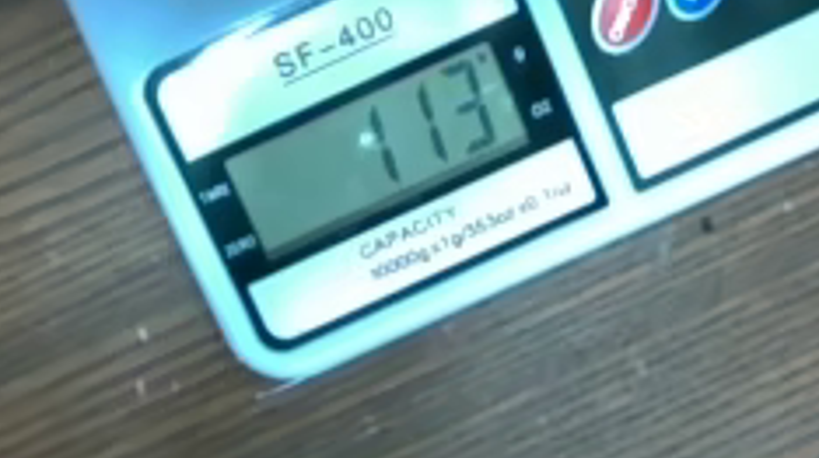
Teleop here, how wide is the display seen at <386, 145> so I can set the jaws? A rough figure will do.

Approx. 0.02 meters.

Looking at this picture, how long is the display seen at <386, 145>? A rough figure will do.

Approx. 0.05 meters.

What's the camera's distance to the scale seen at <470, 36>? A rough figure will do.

Approx. 0.20 meters.

